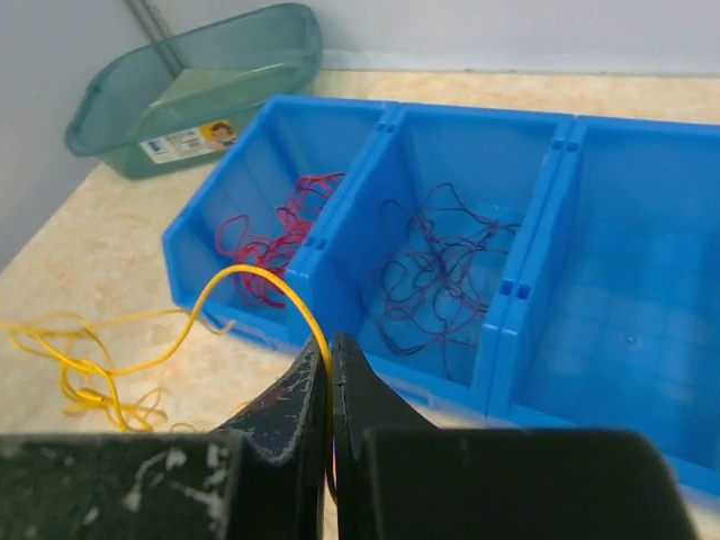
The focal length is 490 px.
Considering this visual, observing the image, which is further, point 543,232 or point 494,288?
point 494,288

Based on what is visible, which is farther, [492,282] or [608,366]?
[492,282]

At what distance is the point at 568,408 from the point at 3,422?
55.4cm

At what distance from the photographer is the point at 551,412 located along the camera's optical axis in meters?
0.367

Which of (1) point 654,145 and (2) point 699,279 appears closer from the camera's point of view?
(1) point 654,145

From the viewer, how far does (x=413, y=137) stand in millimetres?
458

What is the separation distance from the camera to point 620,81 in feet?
1.834

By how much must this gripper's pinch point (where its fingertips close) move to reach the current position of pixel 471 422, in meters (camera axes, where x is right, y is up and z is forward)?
(0.094, -0.096, 0.228)

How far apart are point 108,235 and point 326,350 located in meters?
0.613

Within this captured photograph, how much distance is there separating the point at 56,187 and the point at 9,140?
92 millimetres

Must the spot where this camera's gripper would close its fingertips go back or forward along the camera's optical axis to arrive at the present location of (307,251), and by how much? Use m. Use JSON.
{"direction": "forward", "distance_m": 0.227}

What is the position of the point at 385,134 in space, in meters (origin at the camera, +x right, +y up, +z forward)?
(0.022, 0.120, 0.434)

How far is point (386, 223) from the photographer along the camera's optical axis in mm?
452

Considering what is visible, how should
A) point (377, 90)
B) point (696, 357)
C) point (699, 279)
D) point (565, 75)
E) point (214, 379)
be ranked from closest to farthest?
point (696, 357) < point (699, 279) < point (214, 379) < point (565, 75) < point (377, 90)

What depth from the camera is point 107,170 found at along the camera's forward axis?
0.734 metres

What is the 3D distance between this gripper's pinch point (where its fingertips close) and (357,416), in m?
0.067

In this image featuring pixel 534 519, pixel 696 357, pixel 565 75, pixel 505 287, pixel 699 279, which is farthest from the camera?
pixel 565 75

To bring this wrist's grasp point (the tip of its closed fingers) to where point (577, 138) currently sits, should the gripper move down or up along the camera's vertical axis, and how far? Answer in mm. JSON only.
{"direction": "up", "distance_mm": 121}

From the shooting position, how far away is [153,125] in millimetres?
774

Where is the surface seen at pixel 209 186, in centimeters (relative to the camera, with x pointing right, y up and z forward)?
(-14.3, 8.0, 45.8)

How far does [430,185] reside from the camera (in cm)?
49.0

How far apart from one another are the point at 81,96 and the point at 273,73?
0.306 metres

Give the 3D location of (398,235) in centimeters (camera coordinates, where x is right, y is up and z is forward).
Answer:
(3.8, 3.4, 48.3)

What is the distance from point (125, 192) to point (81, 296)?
0.176 metres

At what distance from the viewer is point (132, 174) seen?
0.683 meters

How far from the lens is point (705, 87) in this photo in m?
0.521

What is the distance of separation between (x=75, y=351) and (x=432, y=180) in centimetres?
43.2
